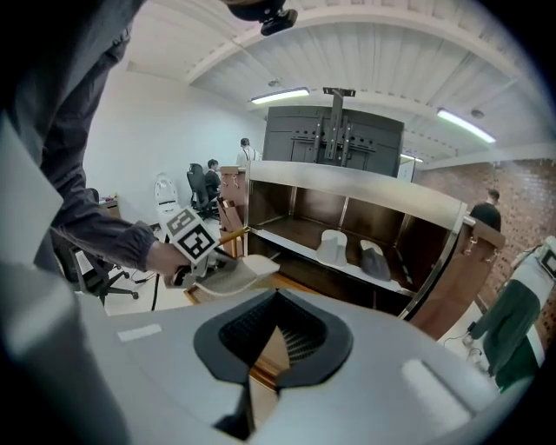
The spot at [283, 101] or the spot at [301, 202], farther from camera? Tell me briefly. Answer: My answer is the spot at [283, 101].
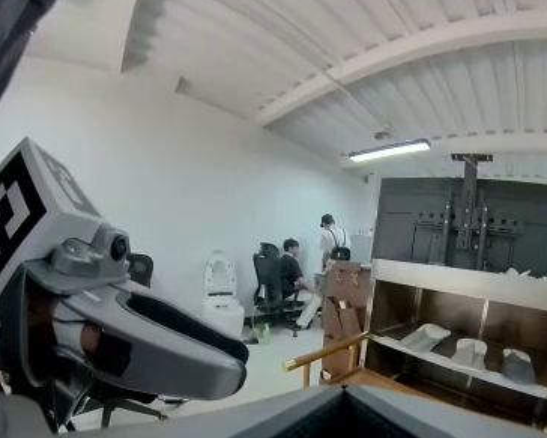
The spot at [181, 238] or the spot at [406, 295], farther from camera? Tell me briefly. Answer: My answer is the spot at [181, 238].
